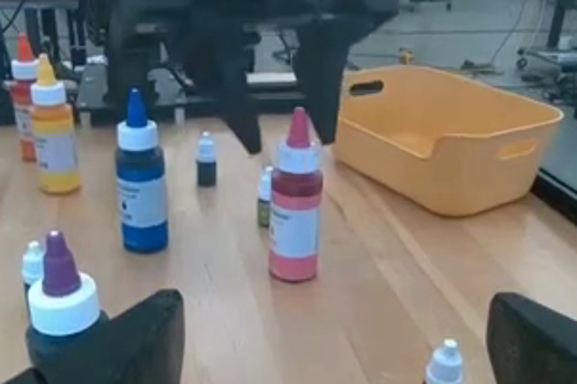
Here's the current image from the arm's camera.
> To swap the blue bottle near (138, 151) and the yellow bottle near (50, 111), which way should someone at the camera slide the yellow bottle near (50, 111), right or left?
right
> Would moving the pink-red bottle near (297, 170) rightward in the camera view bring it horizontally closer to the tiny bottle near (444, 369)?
yes
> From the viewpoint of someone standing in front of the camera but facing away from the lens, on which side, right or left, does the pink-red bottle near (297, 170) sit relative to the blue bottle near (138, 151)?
right
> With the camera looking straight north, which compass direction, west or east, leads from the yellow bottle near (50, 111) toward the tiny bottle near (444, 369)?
east
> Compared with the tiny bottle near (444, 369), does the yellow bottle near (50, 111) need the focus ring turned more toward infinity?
yes
